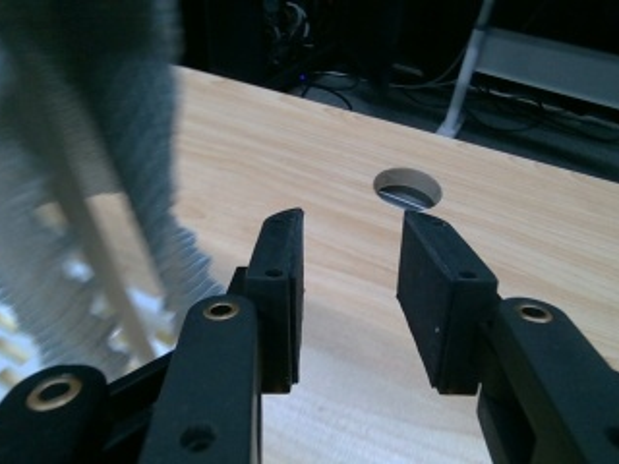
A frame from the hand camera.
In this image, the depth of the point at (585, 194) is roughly 30.8 centimeters.
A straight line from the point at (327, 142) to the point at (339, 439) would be 23.3 centimeters long.
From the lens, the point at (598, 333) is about 22.3 centimeters away.
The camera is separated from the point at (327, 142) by 34.5 centimeters.
